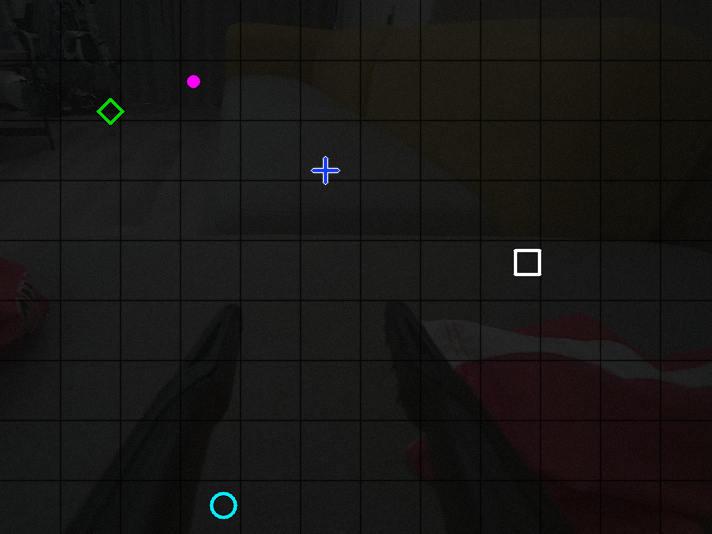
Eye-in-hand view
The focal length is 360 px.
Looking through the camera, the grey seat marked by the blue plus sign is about 0.72 m away.
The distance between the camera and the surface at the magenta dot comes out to 3.26 m.
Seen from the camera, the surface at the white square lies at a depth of 0.45 m.
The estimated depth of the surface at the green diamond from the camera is 2.67 m.
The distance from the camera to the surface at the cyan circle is 0.17 m.
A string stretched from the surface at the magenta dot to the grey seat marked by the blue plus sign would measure 3.31 m.
